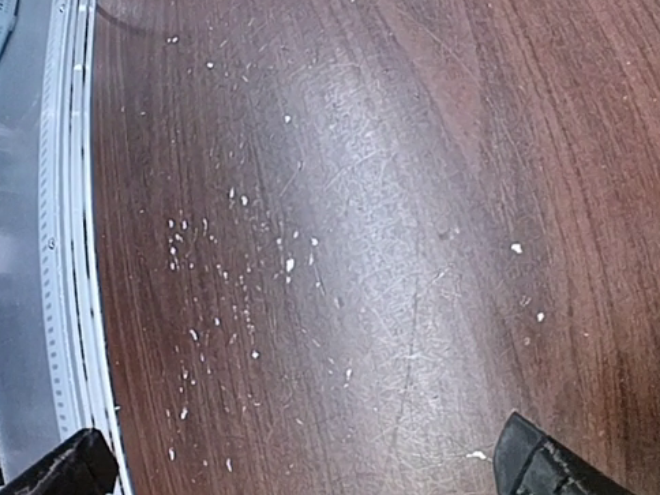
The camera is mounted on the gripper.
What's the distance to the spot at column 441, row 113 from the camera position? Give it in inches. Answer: About 5.8 inches.
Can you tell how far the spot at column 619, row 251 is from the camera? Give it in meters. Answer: It's about 0.111 meters away.
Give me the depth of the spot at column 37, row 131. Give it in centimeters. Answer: The spot at column 37, row 131 sits about 42.3 centimeters away.
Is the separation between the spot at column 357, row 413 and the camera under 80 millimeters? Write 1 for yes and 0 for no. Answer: 0
